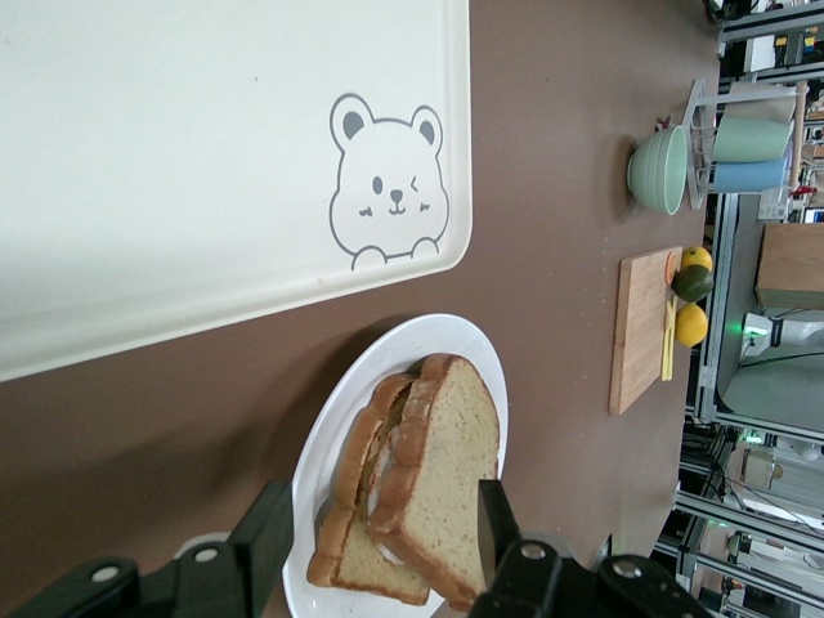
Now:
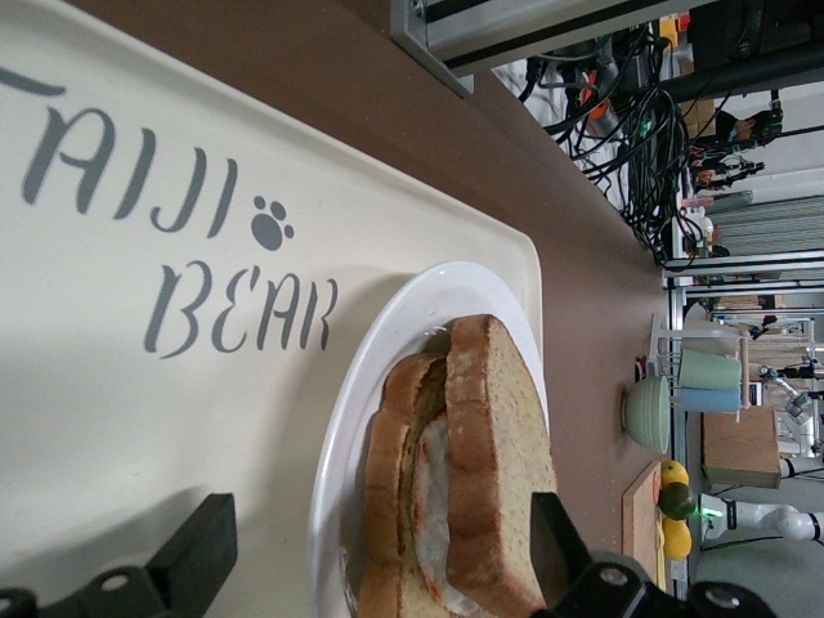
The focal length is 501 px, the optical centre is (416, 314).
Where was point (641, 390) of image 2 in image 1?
[652, 144]
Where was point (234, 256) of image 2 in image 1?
out of view
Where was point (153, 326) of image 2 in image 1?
out of view
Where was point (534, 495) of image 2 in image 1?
on the gripper
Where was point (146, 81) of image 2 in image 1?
out of view
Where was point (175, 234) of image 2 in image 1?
out of view
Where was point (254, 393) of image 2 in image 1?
out of view
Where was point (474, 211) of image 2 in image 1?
out of view
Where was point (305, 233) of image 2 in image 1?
out of view
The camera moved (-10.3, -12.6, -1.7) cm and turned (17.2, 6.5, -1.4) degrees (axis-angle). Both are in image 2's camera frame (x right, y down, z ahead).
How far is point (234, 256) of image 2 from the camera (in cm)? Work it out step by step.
Match in image 1: out of view, so can't triangulate
Depth ≈ 17.0 cm
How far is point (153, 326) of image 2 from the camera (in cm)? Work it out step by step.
Match in image 1: out of view, so can't triangulate
Depth ≈ 14.5 cm
